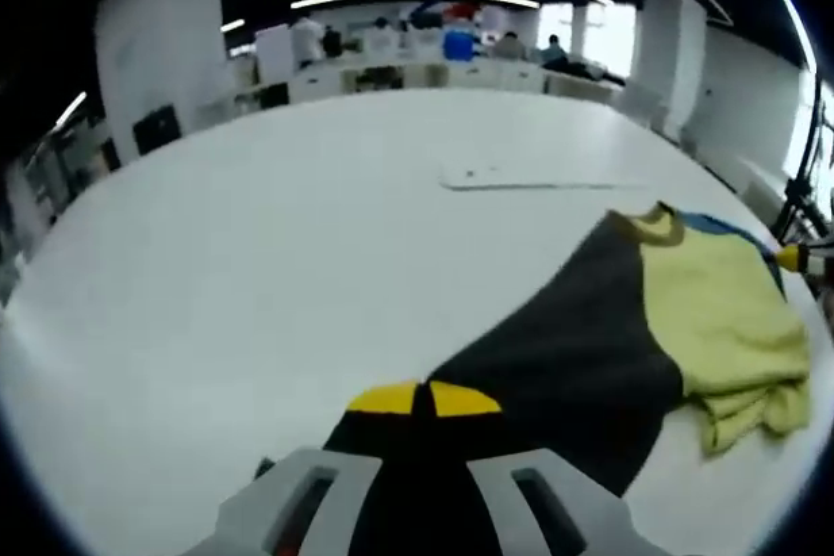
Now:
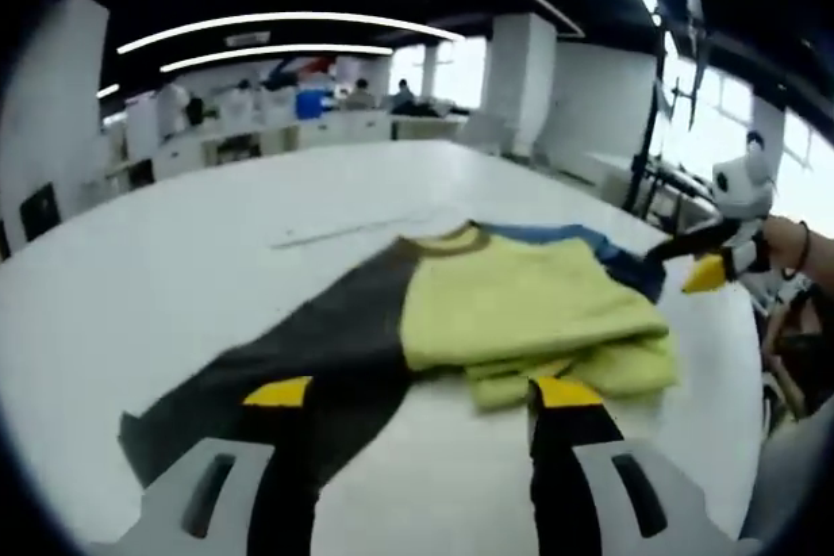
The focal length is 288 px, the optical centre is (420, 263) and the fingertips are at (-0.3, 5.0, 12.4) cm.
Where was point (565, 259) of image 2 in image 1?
[748, 267]
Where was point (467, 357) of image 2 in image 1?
[719, 385]
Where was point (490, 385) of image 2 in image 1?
[724, 422]
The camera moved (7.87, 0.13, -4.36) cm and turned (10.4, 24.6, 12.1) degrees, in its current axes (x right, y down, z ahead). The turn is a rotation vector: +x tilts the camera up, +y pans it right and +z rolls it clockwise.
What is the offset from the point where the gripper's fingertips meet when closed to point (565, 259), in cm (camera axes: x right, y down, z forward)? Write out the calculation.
Match in image 1: (748, 267)
Lens distortion: too large to triangulate
Estimated depth ≈ 30.2 cm
Right of the camera ≈ 16.7 cm
Down from the camera ≈ -0.5 cm
Offset = (right, down, depth) - fingertips = (16.7, -0.5, 30.2) - (-0.3, 5.0, 12.4) = (17.0, -5.5, 17.8) cm
Between the fingers? no
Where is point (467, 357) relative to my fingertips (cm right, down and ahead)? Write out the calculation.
Match in image 1: (719, 385)
Lens distortion: too large to triangulate
Estimated depth ≈ 17.7 cm
Right of the camera ≈ 3.0 cm
Down from the camera ≈ 6.1 cm
Offset = (right, down, depth) - fingertips = (3.0, 6.1, 17.7) - (-0.3, 5.0, 12.4) = (3.3, 1.1, 5.3) cm
Between the fingers? no
